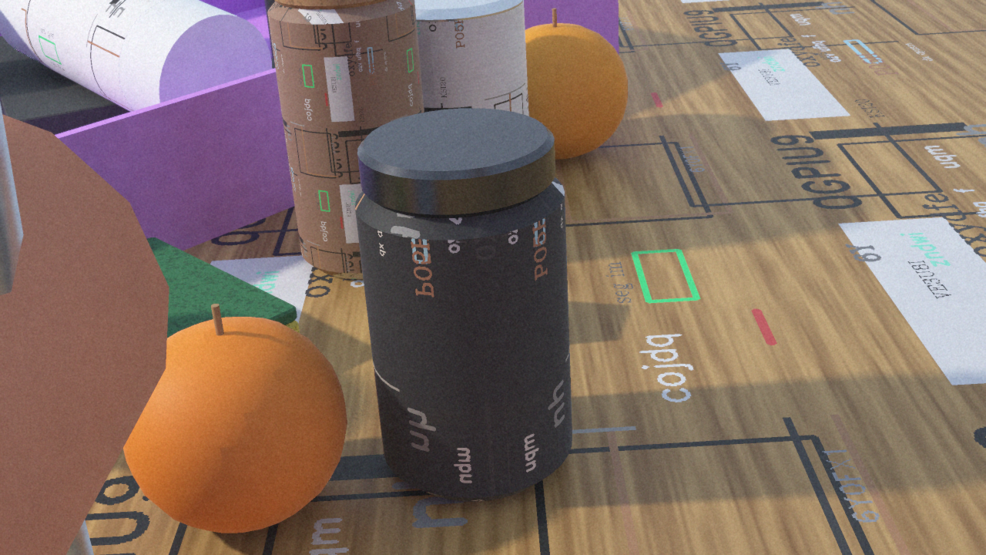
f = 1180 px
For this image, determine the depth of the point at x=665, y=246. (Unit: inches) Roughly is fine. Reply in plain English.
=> In camera coordinates, the point at x=665, y=246 has a depth of 22 inches.
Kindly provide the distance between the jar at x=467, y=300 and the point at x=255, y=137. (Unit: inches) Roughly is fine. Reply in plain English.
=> The segment joining the jar at x=467, y=300 and the point at x=255, y=137 has a length of 11 inches.
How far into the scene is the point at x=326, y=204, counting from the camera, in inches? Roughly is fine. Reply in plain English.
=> The distance from the camera to the point at x=326, y=204 is 21 inches.
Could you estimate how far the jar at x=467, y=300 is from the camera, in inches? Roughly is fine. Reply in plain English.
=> Looking through the camera, the jar at x=467, y=300 is about 14 inches away.
